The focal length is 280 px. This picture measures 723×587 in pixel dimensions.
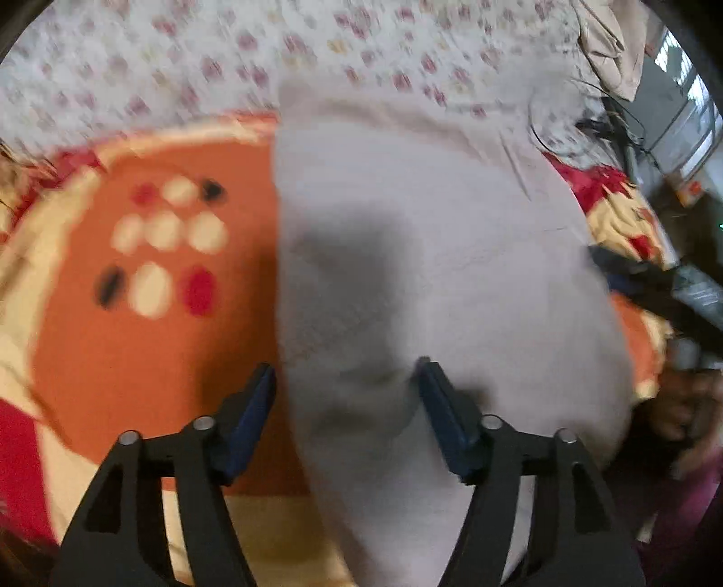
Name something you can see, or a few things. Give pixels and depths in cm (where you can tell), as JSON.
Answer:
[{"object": "beige garment", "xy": [442, 280]}, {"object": "orange blanket", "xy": [149, 351], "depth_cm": 13.7}]

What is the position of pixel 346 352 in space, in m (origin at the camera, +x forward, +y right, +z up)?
(0.114, -0.001, -0.024)

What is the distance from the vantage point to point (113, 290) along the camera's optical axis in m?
0.149

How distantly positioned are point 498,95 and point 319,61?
311mm

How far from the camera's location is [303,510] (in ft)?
0.402

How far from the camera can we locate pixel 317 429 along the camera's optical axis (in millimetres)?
104

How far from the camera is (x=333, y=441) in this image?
101mm

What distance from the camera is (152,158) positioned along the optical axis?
0.758 feet

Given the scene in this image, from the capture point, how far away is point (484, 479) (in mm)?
51

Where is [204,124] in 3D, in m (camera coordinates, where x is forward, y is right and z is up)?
(0.273, -0.186, 0.220)

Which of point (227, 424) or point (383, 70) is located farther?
point (383, 70)

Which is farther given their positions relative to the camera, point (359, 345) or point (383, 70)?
point (383, 70)

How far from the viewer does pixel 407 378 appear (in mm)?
111

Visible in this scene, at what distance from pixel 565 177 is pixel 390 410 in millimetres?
513

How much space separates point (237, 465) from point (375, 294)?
3.46 inches

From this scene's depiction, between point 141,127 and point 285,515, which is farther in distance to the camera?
point 141,127

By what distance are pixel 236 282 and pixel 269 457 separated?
11.2cm

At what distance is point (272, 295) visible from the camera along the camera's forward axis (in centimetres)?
17.6
